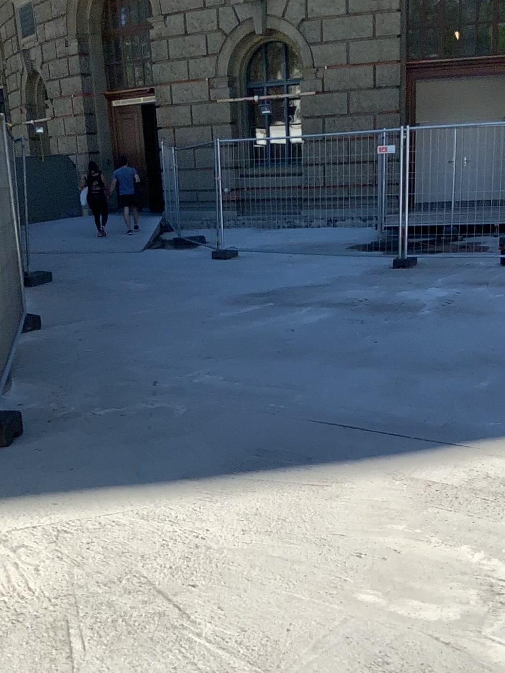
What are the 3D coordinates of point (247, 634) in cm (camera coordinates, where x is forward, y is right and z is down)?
(246, -2, 94)

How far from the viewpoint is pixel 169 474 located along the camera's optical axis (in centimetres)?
380

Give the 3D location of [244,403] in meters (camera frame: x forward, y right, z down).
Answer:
(4.83, -0.05, 0.41)

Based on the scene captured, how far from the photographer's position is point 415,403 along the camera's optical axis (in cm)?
470

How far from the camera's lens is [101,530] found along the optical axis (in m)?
3.22

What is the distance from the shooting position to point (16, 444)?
14.0 ft

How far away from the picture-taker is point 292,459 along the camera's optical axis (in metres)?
3.95

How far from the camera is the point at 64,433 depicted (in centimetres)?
445

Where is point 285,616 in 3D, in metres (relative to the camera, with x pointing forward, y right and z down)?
(2.55, 0.11, 0.92)

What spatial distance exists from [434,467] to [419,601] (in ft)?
4.10

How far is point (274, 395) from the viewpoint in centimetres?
494

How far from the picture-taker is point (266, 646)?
2.39 meters

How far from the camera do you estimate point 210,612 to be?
2588 mm
